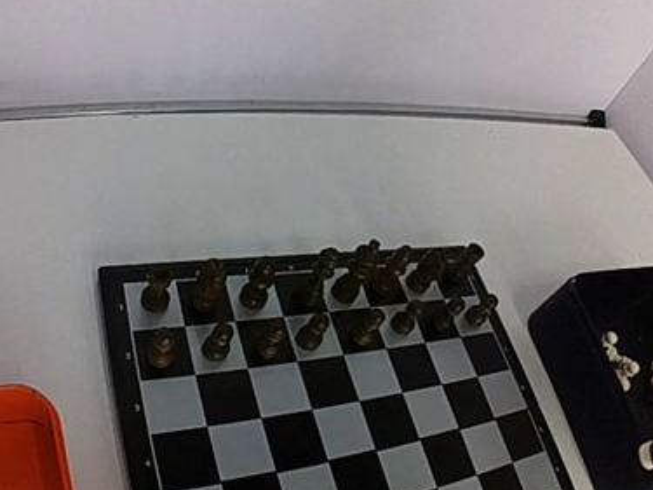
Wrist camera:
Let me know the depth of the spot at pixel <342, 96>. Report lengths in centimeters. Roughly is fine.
It's roughly 58 cm from the lens.
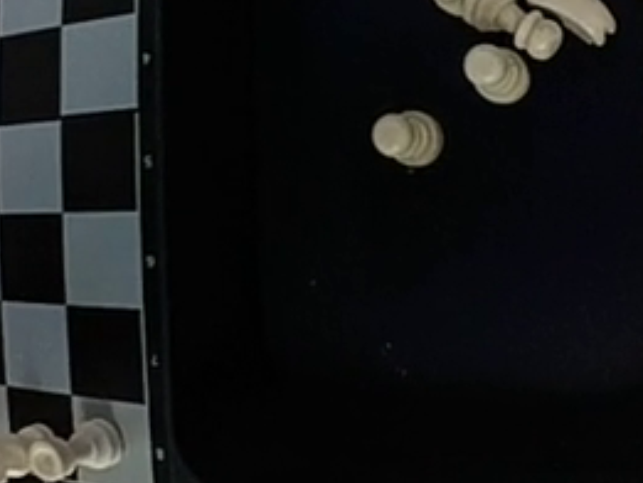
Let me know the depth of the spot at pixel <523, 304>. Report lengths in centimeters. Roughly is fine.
It's roughly 23 cm from the lens.
